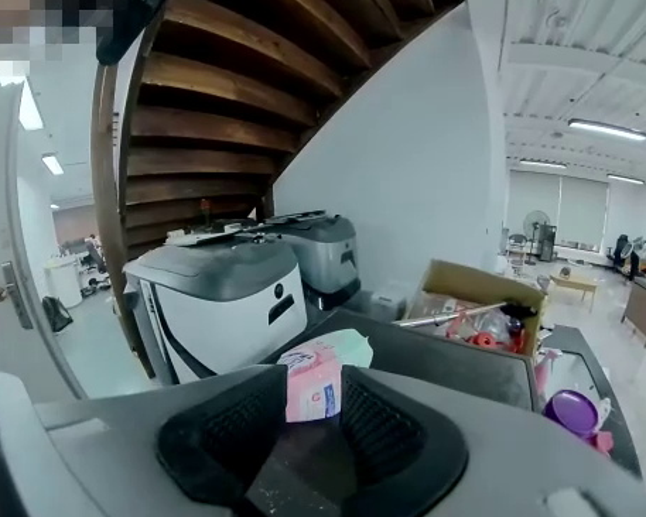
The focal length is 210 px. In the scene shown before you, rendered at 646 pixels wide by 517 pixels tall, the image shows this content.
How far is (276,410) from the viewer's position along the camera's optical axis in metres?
0.096

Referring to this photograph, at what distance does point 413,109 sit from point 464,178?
1.702 ft

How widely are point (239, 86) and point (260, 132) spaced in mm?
402

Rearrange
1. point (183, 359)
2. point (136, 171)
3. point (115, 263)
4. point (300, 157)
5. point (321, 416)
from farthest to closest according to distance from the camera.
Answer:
point (300, 157) → point (115, 263) → point (136, 171) → point (183, 359) → point (321, 416)

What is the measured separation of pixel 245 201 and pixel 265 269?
1.559 metres

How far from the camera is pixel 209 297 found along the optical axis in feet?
1.683

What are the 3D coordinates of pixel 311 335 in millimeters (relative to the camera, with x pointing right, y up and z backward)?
(-30, -214, -570)

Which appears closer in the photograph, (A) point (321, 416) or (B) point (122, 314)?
(A) point (321, 416)

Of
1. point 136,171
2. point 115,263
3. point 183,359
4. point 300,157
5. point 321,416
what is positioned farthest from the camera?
point 300,157

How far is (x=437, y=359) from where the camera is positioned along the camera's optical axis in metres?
0.445

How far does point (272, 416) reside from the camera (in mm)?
92

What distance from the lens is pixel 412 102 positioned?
1.092 metres

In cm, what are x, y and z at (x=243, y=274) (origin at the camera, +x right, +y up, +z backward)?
(-22.5, -4.6, -58.0)

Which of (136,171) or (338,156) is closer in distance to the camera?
(136,171)

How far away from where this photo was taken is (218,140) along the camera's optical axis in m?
1.090

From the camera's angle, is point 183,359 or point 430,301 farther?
point 430,301

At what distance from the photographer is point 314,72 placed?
990 mm

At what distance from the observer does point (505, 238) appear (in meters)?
4.061

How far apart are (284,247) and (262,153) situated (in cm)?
117.2

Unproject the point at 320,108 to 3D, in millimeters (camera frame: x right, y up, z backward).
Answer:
(-12, 1099, -1374)

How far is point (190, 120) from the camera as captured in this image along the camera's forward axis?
35.72 inches

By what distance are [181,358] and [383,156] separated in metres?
1.493

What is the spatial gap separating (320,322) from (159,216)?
1574 millimetres
